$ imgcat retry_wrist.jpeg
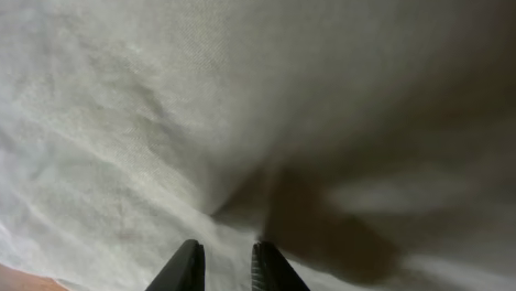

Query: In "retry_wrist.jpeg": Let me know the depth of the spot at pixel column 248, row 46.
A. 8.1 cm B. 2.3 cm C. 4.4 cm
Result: A
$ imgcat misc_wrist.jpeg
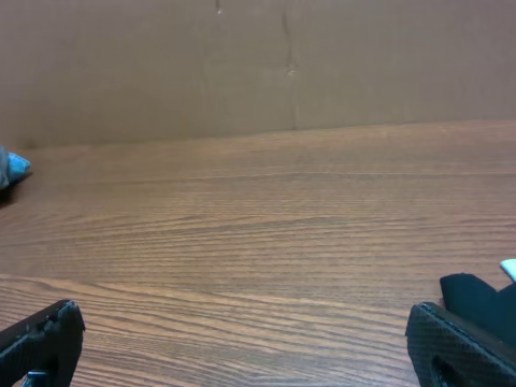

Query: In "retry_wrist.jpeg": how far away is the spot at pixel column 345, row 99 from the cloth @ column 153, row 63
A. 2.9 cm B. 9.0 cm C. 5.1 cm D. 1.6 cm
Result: C
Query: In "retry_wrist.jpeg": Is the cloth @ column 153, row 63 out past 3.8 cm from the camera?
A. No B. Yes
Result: B
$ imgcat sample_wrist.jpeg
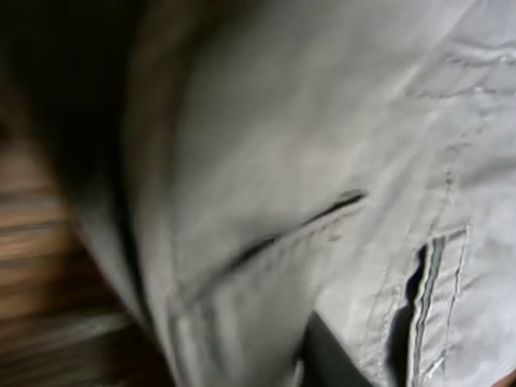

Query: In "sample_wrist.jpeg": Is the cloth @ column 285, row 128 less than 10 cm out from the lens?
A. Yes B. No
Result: A
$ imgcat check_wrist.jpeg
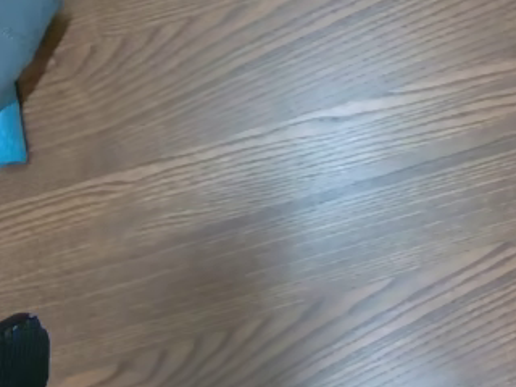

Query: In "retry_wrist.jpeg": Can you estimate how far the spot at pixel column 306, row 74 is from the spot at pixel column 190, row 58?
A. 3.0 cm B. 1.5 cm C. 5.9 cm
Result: A
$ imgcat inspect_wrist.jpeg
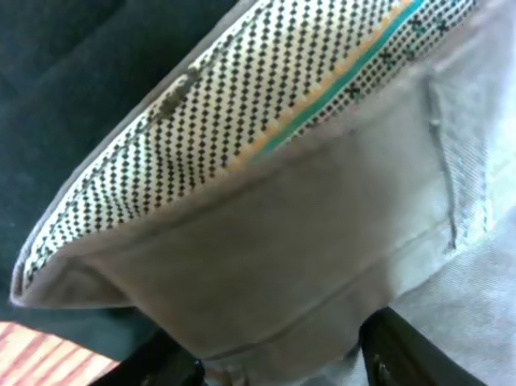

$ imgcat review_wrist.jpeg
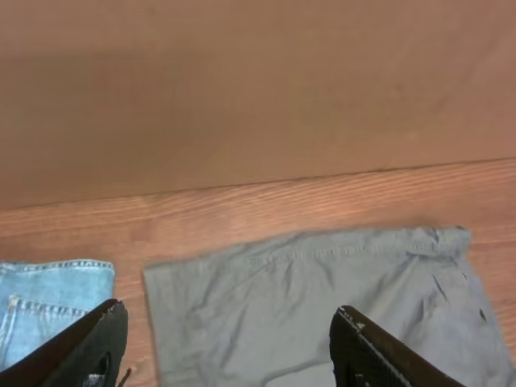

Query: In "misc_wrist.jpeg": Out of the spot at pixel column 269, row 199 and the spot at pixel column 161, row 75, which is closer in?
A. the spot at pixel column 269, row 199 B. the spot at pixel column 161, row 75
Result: A
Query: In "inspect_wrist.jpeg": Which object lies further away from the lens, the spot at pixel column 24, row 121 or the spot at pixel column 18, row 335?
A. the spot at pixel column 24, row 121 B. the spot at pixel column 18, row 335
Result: B
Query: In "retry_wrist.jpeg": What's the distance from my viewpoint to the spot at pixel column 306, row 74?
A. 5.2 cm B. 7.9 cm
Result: B
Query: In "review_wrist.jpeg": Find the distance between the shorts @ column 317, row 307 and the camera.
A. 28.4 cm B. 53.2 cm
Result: B
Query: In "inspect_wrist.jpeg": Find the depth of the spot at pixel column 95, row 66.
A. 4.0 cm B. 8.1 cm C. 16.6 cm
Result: B
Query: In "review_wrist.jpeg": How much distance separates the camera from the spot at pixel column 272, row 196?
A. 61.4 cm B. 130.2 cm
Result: A
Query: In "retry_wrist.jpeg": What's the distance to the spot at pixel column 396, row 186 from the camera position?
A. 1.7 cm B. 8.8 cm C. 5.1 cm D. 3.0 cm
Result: B
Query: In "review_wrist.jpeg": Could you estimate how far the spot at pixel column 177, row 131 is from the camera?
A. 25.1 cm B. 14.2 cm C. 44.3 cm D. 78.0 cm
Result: C
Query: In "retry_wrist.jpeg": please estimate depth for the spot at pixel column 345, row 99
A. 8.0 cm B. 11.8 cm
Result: A
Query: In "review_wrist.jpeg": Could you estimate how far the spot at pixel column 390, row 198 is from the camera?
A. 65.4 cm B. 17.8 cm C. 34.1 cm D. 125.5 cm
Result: A
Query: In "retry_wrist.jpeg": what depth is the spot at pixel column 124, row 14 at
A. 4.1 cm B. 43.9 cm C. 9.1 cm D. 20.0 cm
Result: C
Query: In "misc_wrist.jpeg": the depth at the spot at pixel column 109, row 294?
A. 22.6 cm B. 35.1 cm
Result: B
